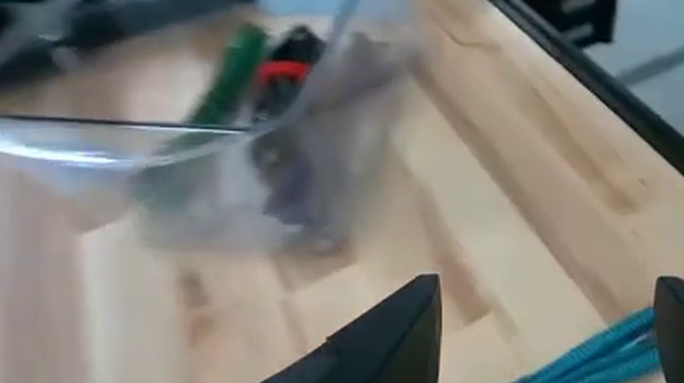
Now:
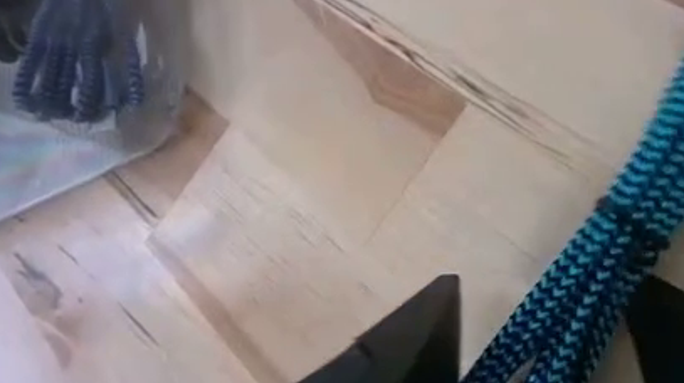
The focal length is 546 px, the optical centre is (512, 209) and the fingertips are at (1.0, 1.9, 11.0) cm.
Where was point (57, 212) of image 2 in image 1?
[229, 259]
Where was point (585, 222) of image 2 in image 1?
out of view
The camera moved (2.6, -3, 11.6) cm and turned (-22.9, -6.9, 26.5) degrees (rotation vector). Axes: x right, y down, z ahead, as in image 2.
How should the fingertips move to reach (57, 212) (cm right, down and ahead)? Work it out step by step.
In image 1: (229, 259)
Lens distortion: small
With the camera's turn undone = (229, 259) rotated by (22.9, 6.9, -26.5) degrees = (307, 150)
Disparity in x = 307 − 57 = 250 px
Pixels from centre = 307 − 512 = -205 px
Depth = (focal length × move right − pixels from centre × move ahead) / disparity = (546 × 2.6 − (-205) × 11.6) / 250 = (1419.6 − (-2378)) / 250 = 3797.6 / 250 = 15.2 cm
Right of the camera ≈ -12.9 cm
Down from the camera ≈ 0.1 cm
Offset = (right, down, depth) − fingertips = (-12.9, 0.1, 15.2) − (1.0, 1.9, 11.0) = (-13.9, -1.8, 4.2) cm
Would the fingertips close on that exact spot? no
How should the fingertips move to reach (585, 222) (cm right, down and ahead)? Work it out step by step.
In image 1: out of view, so can't triangulate
Depth by eye ≈ 9.0 cm
Right of the camera = (x − centre x) × depth / focal length = (585 − 512) × 9.0 / 546 = 1.2 cm
Down from the camera = (y − centre y) × depth / focal length = (222 − 209) × 9.0 / 546 = 0.2 cm
Offset = (right, down, depth) − fingertips = (1.2, 0.2, 9.0) − (1.0, 1.9, 11.0) = (0.2, -1.7, -2.0) cm
Would the fingertips close on that exact spot? no
